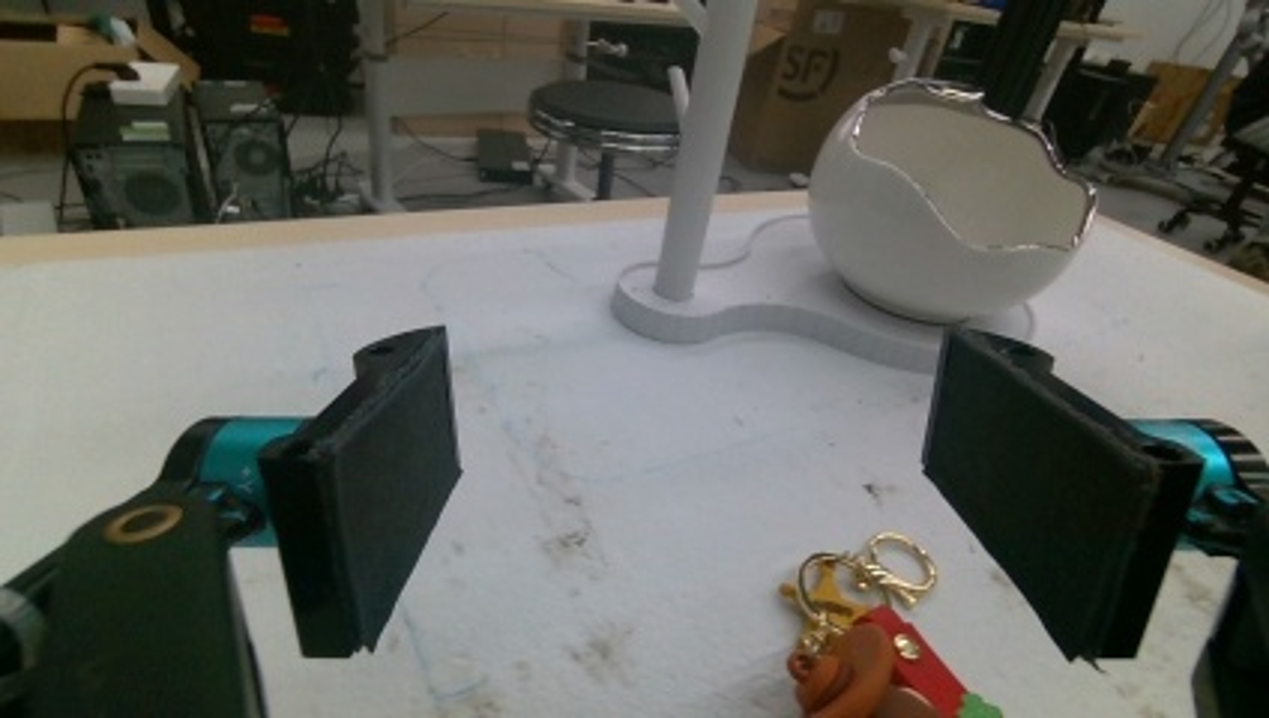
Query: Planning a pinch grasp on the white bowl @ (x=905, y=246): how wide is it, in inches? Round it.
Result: My estimate is 5 in.
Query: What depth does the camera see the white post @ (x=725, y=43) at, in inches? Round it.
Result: Around 10 in.
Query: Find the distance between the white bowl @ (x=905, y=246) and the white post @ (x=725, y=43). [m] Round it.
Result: Around 0.12 m.
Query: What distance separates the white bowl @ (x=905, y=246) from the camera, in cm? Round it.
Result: About 30 cm.
